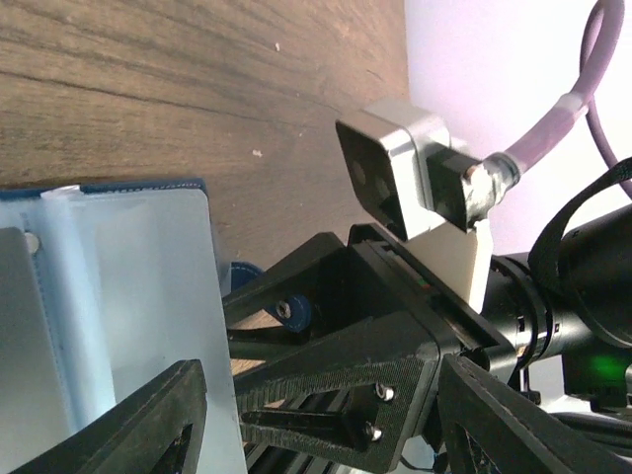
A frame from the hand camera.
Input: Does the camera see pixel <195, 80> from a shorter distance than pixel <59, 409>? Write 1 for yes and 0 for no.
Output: 0
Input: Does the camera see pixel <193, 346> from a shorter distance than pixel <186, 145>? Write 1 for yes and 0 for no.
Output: 1
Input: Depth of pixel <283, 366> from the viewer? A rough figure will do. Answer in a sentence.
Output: The camera is 13 cm from pixel <283, 366>.
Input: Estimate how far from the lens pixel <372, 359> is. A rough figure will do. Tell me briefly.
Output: Approximately 12 cm.
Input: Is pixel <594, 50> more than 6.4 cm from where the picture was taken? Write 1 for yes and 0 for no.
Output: 1
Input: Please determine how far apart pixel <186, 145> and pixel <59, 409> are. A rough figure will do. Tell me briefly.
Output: 11 cm or so.
